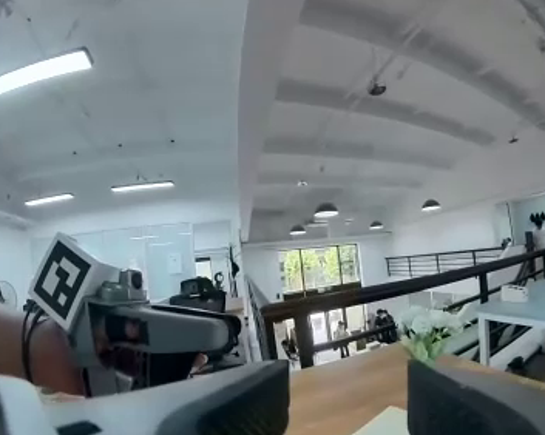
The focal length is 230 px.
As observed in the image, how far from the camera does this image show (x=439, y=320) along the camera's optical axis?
1.268ft

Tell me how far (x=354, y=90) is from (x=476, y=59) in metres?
1.854

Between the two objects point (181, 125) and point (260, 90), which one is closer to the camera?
point (260, 90)

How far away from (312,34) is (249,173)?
1.781 metres

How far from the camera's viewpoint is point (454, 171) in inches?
211.91

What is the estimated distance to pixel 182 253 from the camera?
5.355 meters

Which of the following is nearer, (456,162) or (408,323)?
(408,323)

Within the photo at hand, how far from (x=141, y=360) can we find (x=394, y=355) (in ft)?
3.019

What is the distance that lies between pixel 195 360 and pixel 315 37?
321.1 centimetres

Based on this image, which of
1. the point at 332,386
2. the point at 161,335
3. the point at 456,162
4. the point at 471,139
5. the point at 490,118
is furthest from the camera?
the point at 456,162

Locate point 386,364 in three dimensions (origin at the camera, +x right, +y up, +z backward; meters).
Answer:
(0.404, -0.562, -0.696)

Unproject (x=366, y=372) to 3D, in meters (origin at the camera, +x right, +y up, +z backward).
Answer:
(0.311, -0.565, -0.680)

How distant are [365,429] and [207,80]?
3728mm

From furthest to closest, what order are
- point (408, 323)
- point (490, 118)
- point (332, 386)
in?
point (490, 118) > point (332, 386) > point (408, 323)

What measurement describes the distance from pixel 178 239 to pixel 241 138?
13.883 ft

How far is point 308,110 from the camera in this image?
12.683 feet

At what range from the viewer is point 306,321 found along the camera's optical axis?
100.4 centimetres

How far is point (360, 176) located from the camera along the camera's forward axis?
19.919ft

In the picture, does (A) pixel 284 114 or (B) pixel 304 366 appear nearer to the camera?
(B) pixel 304 366

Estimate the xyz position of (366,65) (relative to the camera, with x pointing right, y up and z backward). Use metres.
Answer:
(1.135, 2.132, -2.774)

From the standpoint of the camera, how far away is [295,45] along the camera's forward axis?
8.528ft

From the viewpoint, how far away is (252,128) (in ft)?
5.598

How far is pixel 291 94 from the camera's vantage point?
3.419 m
